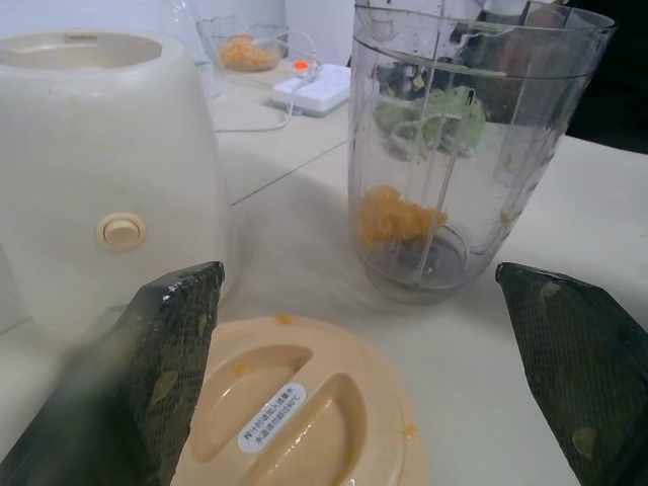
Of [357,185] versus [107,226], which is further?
[357,185]

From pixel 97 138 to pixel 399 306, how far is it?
0.204 metres

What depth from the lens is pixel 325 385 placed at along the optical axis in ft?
0.642

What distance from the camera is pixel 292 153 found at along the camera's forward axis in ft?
1.476

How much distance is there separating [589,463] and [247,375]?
167 millimetres

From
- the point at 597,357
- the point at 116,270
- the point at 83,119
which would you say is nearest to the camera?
the point at 597,357

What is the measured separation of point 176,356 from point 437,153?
15.9cm

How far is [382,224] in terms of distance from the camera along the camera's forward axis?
0.792 feet

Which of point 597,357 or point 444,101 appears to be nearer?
point 597,357

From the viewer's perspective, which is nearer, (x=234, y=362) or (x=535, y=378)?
(x=535, y=378)

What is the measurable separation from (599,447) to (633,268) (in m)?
0.337

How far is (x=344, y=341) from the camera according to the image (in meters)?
0.220

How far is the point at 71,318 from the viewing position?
216 mm

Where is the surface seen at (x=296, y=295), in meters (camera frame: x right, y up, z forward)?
(-0.018, -0.036, 0.279)

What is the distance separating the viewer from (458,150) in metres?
0.187

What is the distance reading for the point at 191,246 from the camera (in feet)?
0.722

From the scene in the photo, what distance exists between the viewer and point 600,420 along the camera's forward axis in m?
0.064

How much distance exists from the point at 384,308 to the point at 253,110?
1.241ft

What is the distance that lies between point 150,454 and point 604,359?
0.074 metres

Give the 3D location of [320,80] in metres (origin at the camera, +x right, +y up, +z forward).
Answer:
(-0.003, 0.244, 0.597)

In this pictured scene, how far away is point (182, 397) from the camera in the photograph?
0.073 meters

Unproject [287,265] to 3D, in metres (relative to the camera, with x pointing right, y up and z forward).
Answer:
(-0.027, -0.017, 0.302)

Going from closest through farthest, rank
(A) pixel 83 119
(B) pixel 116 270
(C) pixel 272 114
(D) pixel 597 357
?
(D) pixel 597 357 < (A) pixel 83 119 < (B) pixel 116 270 < (C) pixel 272 114
